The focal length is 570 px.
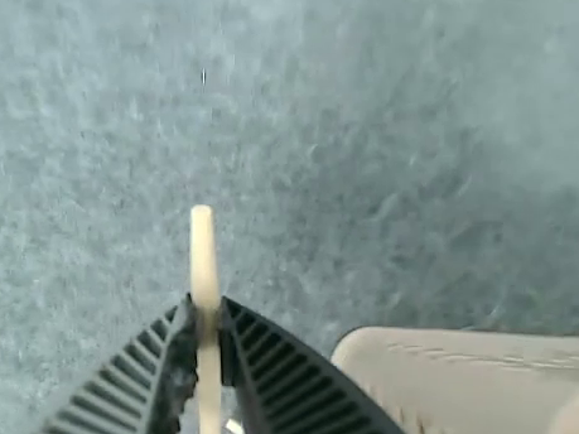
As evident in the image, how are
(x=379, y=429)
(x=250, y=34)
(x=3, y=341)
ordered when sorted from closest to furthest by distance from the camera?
(x=379, y=429) < (x=3, y=341) < (x=250, y=34)

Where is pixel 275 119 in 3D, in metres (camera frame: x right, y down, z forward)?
(-0.006, -0.044, 0.259)

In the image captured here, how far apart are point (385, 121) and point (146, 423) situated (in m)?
0.204

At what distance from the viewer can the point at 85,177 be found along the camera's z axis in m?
0.242

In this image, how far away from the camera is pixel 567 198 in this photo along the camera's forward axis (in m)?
0.277

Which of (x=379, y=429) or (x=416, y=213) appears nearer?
(x=379, y=429)

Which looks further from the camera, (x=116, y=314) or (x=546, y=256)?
(x=546, y=256)

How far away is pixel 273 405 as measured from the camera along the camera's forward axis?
0.095 meters

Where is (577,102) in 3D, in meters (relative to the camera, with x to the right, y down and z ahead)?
(0.136, -0.054, 0.282)

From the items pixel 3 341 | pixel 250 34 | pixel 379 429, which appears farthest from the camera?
pixel 250 34

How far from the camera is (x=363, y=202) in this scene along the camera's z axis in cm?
26.1

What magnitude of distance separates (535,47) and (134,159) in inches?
7.68

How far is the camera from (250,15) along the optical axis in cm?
26.2

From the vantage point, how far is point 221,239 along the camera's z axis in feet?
0.816

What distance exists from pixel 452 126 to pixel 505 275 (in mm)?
73

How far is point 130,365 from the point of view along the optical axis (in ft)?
0.334

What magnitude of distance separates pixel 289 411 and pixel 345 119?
0.189 meters

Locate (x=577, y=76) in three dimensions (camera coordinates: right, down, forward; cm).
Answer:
(13.7, -6.7, 28.4)

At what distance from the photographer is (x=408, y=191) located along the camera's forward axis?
265mm

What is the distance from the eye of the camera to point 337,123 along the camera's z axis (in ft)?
0.862

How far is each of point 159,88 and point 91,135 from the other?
3.6cm

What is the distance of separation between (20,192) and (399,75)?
0.176 metres
